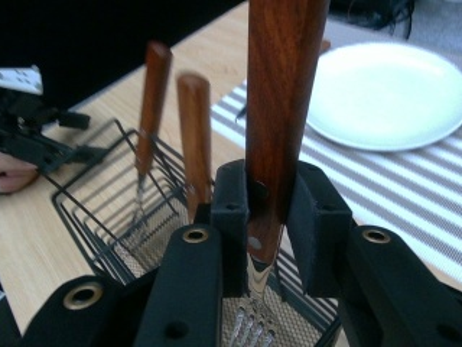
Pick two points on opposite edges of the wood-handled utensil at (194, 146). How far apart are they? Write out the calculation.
Physical size ≈ 1.4 cm
Edge pixels: (183, 147), (210, 145)
Size in pixels = √((210 - 183)² + (147 - 145)²) = 27 px
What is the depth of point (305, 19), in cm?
6.3
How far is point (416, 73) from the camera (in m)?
0.409
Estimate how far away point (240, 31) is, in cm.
57.6
